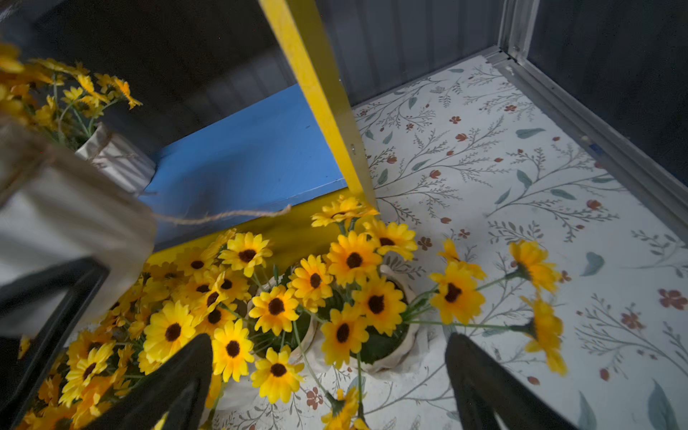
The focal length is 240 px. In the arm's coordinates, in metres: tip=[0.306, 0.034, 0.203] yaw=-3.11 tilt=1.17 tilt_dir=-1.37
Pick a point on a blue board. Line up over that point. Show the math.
Blue board: pixel (256, 162)
Going straight down, the gripper lands at: (405, 390)
Error right in the picture ≈ -0.115 m
Error up in the picture ≈ 0.197 m
Picture right, in the arm's axes = (cos(yaw), sin(yaw)) = (cos(-3.11), sin(-3.11)) = (-1.000, -0.032)
Picture up, in the arm's axes = (-sin(yaw), cos(yaw)) = (0.032, -1.000)
Move = error right × picture right + error up × picture up = -0.115 × (-1.000, -0.032) + 0.197 × (0.032, -1.000) = (0.121, -0.193) m
Goal = tip + move = (0.306, 0.034) + (0.121, -0.193) = (0.427, -0.159) m
Length of the move = √(0.121² + (-0.193)²) = 0.228 m
Lined up before the move (within 0.02 m)? 0.228 ≥ 0.02, so no
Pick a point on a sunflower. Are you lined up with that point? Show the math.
Sunflower: pixel (276, 305)
Going straight down, the gripper lands at: (405, 390)
Error right in the picture ≈ -0.076 m
Error up in the picture ≈ 0.044 m
Picture right, in the arm's axes = (cos(yaw), sin(yaw)) = (cos(-3.11), sin(-3.11)) = (-1.000, -0.032)
Picture up, in the arm's axes = (-sin(yaw), cos(yaw)) = (0.032, -1.000)
Move = error right × picture right + error up × picture up = -0.076 × (-1.000, -0.032) + 0.044 × (0.032, -1.000) = (0.077, -0.042) m
Goal = tip + move = (0.306, 0.034) + (0.077, -0.042) = (0.383, -0.008) m
Length of the move = √(0.077² + (-0.042)²) = 0.088 m
Lined up (within 0.02 m)? 0.088 ≥ 0.02, so no
